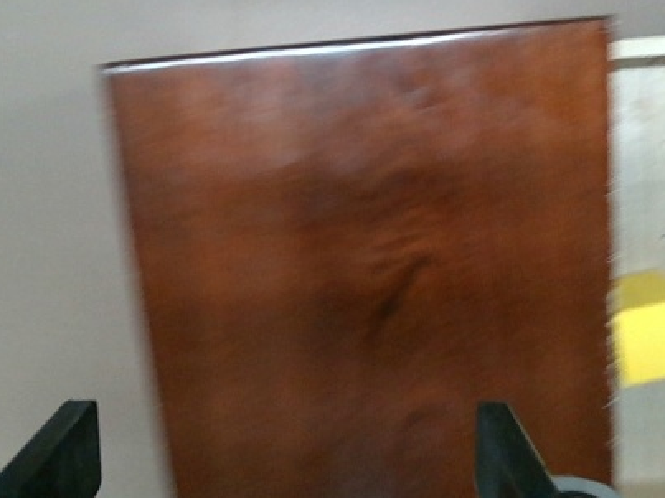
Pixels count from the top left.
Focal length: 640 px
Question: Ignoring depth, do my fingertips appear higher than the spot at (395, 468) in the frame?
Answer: yes

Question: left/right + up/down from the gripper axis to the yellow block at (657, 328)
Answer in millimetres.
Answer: right by 208 millimetres, then down by 49 millimetres

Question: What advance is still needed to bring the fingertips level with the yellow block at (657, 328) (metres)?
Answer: 0.215 metres

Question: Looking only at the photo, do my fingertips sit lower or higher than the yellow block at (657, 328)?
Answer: lower

